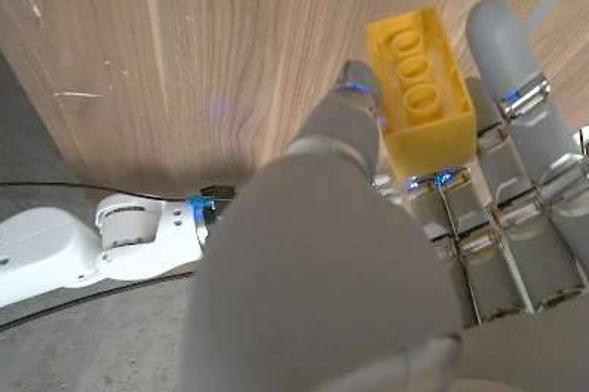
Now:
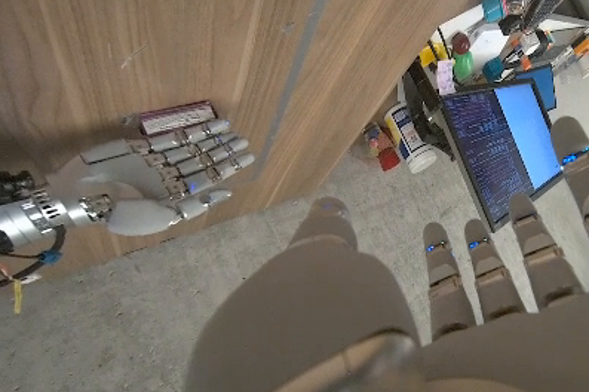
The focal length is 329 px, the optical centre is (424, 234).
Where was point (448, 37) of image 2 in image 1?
[585, 141]
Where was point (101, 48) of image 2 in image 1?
[308, 86]
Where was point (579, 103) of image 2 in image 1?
out of view
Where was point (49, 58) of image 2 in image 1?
[271, 87]
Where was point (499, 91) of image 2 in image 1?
out of view
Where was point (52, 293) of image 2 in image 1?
[189, 286]
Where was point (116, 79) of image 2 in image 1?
[307, 114]
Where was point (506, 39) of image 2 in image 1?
out of view
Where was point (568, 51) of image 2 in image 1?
out of view
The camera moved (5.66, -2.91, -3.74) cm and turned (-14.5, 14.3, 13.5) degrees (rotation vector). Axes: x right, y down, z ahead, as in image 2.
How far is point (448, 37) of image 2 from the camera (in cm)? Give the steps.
Same point in image 1: (585, 141)
Lens distortion: small, but non-square pixels can throw off triangulation
Estimated depth: about 90.5 cm
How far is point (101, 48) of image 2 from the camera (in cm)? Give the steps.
Same point in image 1: (308, 86)
Lens distortion: small, but non-square pixels can throw off triangulation
Estimated depth: about 32.7 cm
